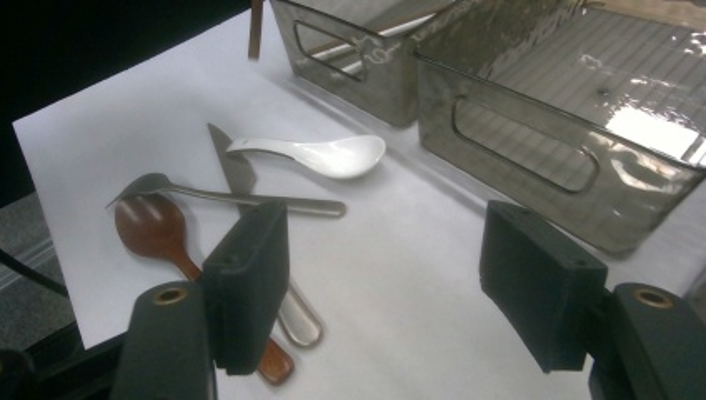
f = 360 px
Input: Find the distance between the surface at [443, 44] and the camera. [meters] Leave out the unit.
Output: 0.233
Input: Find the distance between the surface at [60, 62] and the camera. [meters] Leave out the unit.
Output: 0.895
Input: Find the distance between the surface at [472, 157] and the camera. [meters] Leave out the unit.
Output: 0.233
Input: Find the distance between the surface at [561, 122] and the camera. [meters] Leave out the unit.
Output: 0.167
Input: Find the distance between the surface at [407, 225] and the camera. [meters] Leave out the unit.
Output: 0.232
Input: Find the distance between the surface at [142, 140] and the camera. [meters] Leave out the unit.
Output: 0.332
